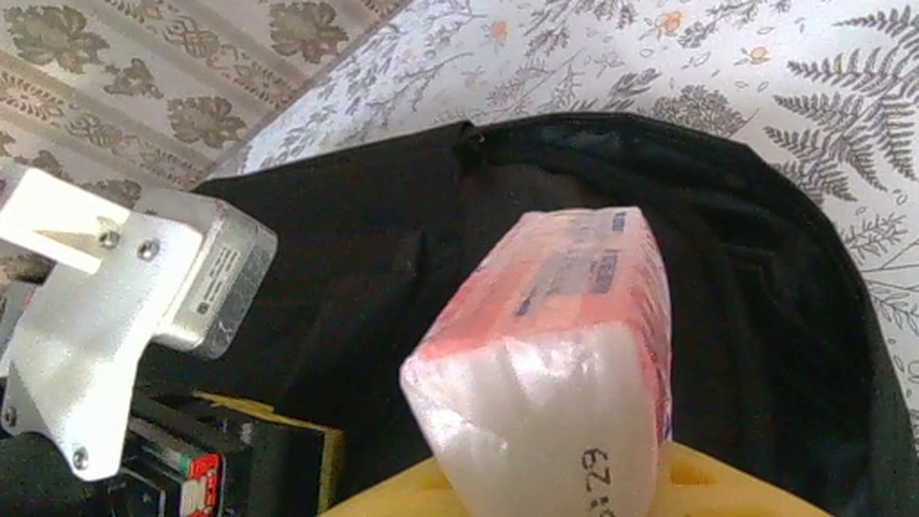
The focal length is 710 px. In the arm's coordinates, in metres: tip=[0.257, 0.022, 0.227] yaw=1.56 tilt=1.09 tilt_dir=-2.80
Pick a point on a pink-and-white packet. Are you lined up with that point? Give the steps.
Pink-and-white packet: pixel (548, 359)
Going straight down, the gripper lands at: (562, 481)
Error right in the image ≈ 0.018 m
Error up in the image ≈ 0.005 m
Image right, in the arm's axes = (cos(yaw), sin(yaw)) = (cos(1.56), sin(1.56)) = (0.011, 1.000)
Image up, in the arm's axes = (-sin(yaw), cos(yaw)) = (-1.000, 0.011)
Move = error right × image right + error up × image up = 0.018 × (0.011, 1.000) + 0.005 × (-1.000, 0.011) = (-0.005, 0.018) m
Target = tip + move = (0.257, 0.022) + (-0.005, 0.018) = (0.252, 0.040) m
Distance to move = √((-0.005)² + 0.018²) = 0.019 m
Lined up (within 0.02 m)? 0.019 < 0.02, so yes
